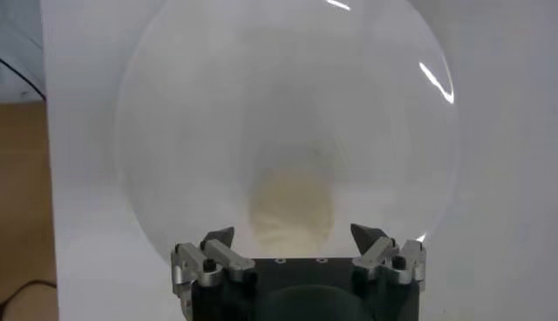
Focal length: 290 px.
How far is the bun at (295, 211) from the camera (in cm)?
28.7
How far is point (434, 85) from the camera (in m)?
0.275
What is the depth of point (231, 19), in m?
0.234
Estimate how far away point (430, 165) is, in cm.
29.2
